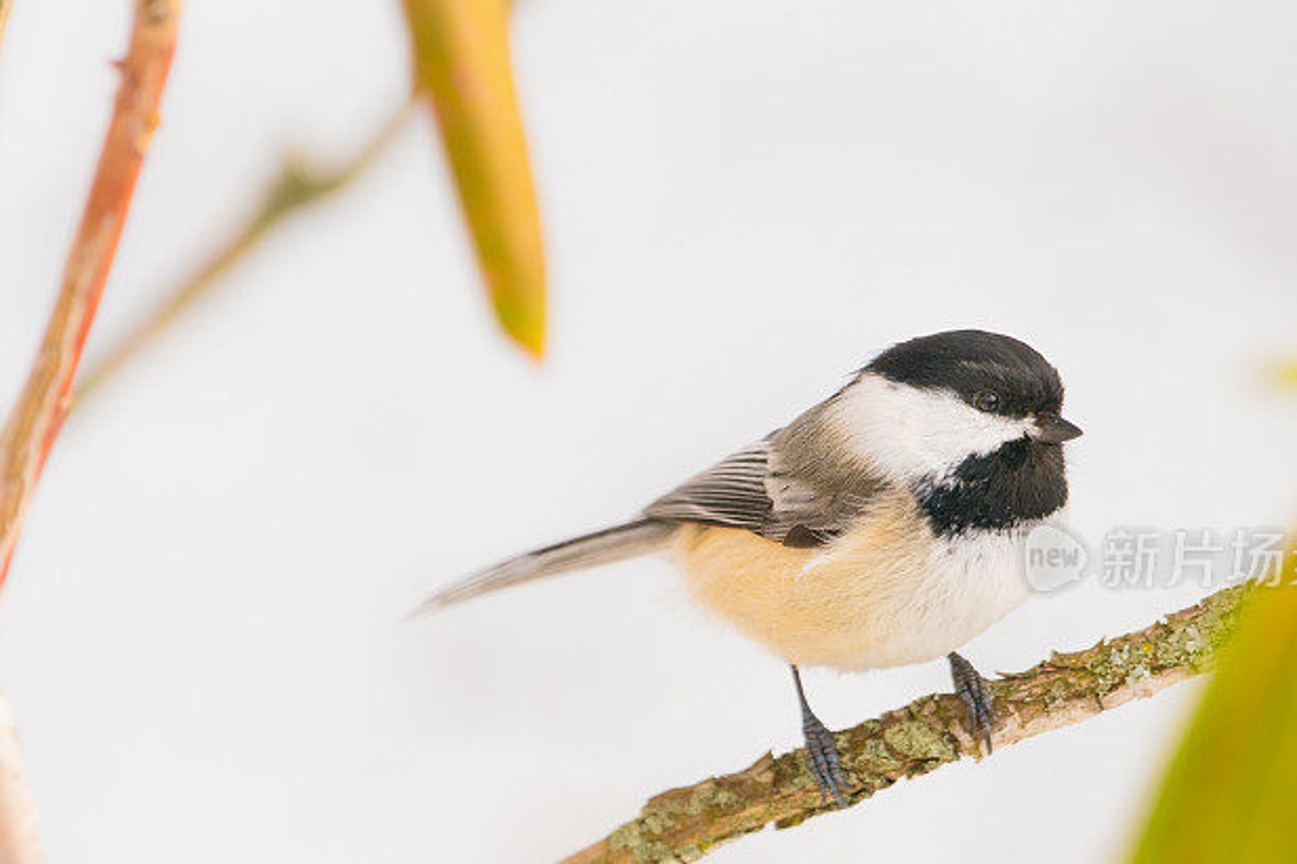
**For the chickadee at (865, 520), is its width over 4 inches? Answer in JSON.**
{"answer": false}

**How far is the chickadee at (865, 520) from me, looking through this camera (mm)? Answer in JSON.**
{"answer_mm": 400}

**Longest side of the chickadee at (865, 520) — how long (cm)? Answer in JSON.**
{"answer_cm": 12.0}

